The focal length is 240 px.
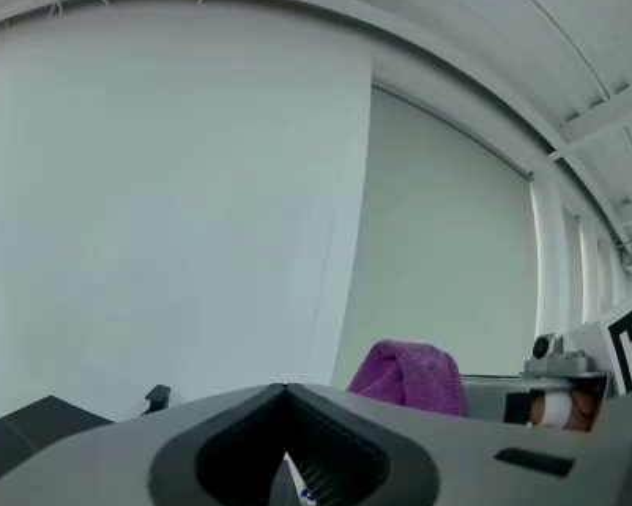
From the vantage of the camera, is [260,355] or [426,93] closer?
[260,355]

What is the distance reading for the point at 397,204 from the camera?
113.4 cm

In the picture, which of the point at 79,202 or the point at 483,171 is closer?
the point at 79,202

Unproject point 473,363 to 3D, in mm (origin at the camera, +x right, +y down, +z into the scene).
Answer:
(868, 575, 1116)

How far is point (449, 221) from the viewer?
4.012ft

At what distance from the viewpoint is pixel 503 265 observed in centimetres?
131.1

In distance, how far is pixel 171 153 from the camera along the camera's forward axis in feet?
2.321

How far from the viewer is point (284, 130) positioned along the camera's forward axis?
0.852 m

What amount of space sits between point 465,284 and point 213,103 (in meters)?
1.450

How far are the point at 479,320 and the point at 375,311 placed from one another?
0.686 meters

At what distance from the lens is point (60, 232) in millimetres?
537

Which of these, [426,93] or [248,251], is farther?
[426,93]

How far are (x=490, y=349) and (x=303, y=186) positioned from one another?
1349 millimetres

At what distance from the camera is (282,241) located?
0.758m

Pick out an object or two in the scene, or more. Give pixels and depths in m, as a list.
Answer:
- faucet (156, 399): 0.475 m
- cloth (408, 375): 0.125 m

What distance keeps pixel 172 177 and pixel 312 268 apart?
1.846 ft

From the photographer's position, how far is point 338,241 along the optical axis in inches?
32.06

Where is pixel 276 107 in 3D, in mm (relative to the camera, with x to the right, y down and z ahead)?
(-143, -581, 866)
